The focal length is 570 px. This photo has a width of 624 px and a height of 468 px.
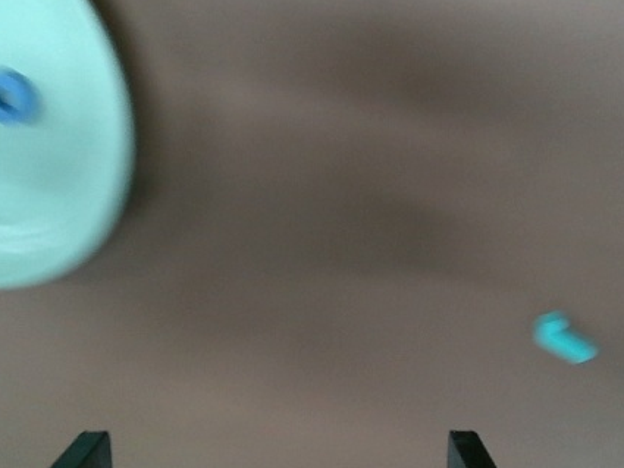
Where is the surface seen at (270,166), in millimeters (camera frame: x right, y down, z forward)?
(-19, -32, 270)

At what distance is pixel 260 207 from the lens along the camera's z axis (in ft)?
0.923

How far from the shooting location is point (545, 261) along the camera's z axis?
27.7 cm

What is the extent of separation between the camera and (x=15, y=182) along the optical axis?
0.285 m

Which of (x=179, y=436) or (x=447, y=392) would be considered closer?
(x=447, y=392)

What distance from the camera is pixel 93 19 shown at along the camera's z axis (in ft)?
0.722

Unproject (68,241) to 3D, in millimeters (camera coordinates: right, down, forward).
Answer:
(-119, 4, 278)

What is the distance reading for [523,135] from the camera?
248mm

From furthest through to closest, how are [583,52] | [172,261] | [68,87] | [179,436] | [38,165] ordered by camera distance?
[179,436] > [172,261] > [38,165] > [68,87] > [583,52]

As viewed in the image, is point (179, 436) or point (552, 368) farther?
point (179, 436)

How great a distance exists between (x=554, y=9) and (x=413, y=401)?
21.9 cm

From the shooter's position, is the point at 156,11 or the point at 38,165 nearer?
the point at 156,11

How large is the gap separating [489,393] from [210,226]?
0.597 feet

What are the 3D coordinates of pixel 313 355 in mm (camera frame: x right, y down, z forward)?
(1, 69, 323)

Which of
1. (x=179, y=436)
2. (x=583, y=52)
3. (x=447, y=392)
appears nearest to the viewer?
(x=583, y=52)

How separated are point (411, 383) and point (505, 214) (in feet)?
0.380

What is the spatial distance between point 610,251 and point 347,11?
167 millimetres

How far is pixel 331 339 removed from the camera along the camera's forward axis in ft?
1.038

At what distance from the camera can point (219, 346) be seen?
32.9 cm

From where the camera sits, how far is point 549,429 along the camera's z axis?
1.080 ft

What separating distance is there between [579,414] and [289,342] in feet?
0.557

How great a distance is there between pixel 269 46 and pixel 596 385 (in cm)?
24.8

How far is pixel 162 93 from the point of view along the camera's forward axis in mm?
258
